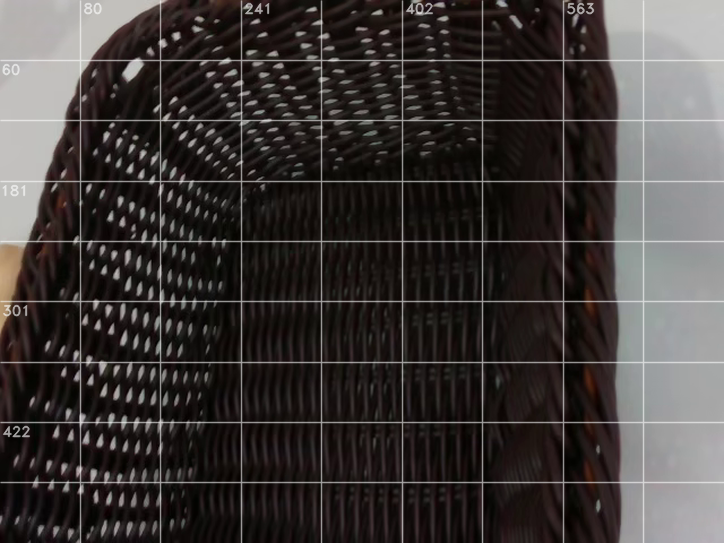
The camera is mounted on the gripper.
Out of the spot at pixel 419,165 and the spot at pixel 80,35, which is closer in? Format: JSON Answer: {"answer": "spot at pixel 419,165"}
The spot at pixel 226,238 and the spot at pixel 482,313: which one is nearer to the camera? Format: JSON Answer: {"answer": "spot at pixel 482,313"}
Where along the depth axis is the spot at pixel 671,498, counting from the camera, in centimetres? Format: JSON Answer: {"answer_cm": 24.5}
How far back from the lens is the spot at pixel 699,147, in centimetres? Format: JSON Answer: {"answer_cm": 28.0}
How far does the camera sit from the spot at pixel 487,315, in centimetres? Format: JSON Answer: {"answer_cm": 28.7}
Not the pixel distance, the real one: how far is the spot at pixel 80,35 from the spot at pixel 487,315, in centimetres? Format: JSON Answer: {"answer_cm": 34.4}
